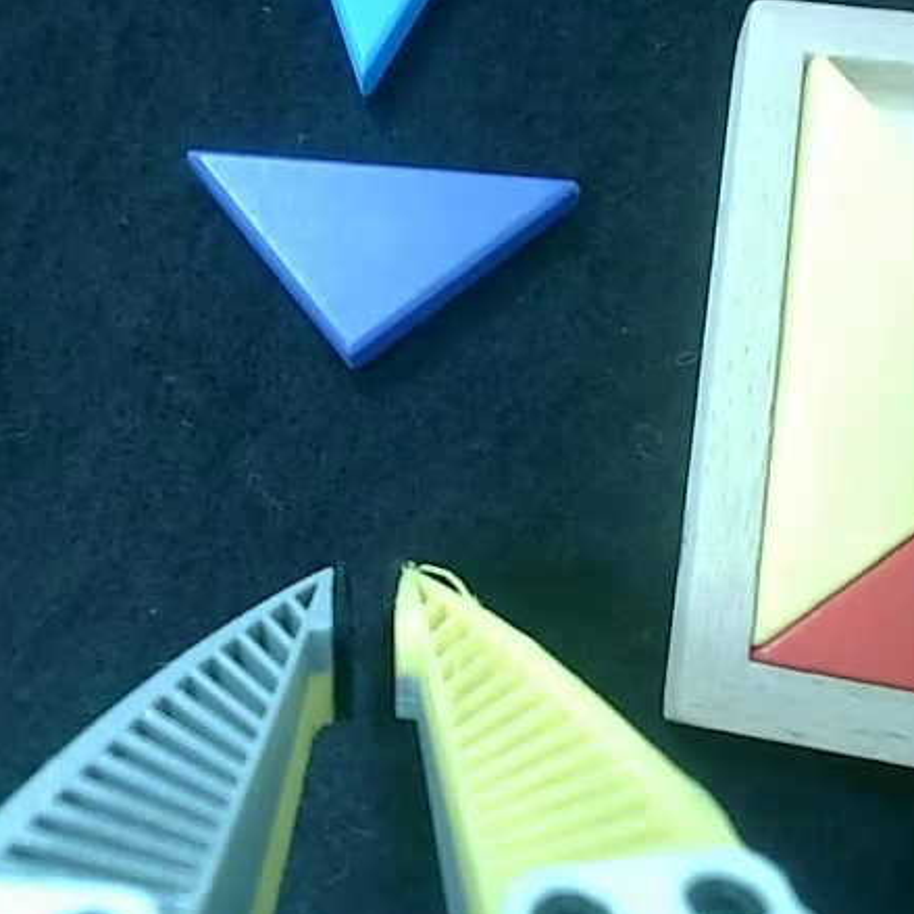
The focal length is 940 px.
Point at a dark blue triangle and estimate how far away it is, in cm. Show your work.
Position in the image: (382, 242)
Edges: (369, 358), (384, 167)
Apparent size = √((384 − 369)² + (358 − 167)²) = 192 px
Actual size ≈ 3.2 cm
Distance = focal length × actual size ÷ apparent size = 940 × 3.2 ÷ 192 = 15.7 cm
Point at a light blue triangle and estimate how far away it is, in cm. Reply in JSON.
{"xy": [377, 5], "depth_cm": 16.4}
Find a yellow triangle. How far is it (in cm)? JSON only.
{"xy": [910, 357], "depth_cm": 14.5}
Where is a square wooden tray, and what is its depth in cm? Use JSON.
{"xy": [717, 484], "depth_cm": 14.4}
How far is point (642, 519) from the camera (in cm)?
14.7
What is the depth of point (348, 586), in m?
0.148
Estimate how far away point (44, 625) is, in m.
0.151
